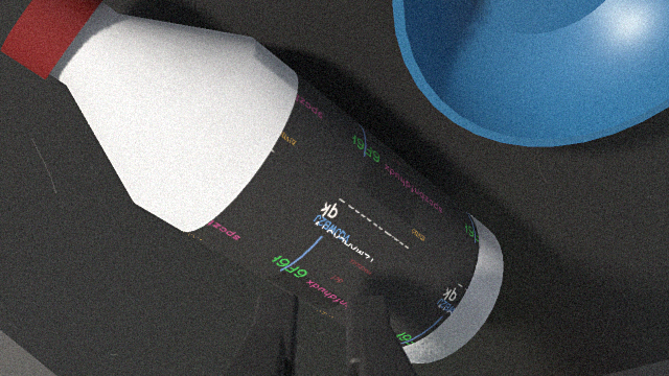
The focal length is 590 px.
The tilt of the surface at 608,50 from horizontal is 46°.
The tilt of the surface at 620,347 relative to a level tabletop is 0°.
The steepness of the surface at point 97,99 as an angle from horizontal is 30°.
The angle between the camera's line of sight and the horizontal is 52°.
